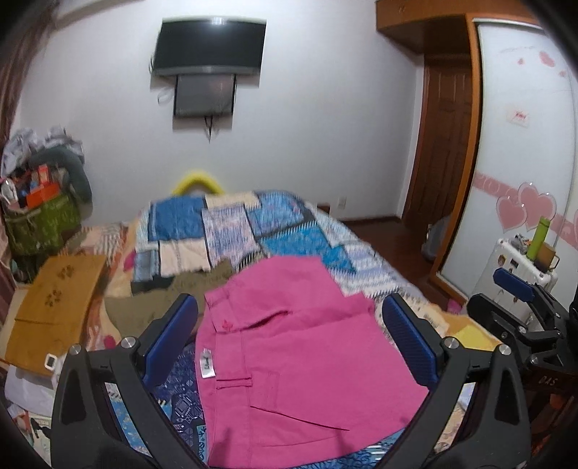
### Find the patchwork bed quilt and give the pixel. Don't guess: give NOT_FOUND if it isn't shown.
(231,224)

